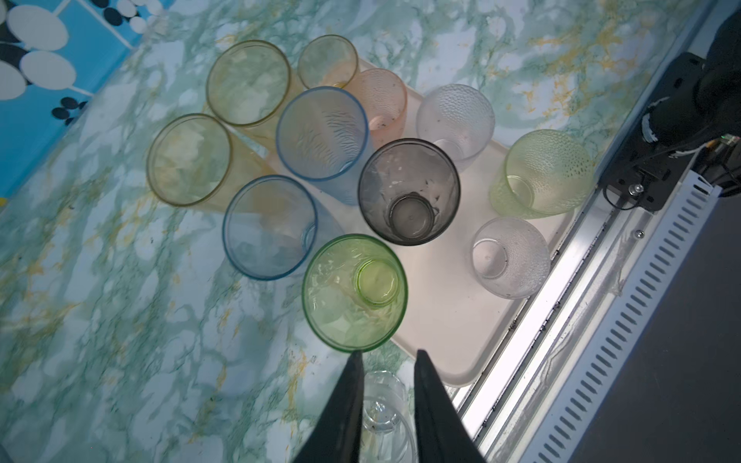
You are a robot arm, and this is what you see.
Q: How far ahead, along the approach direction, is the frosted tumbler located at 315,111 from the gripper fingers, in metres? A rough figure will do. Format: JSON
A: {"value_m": 0.20}
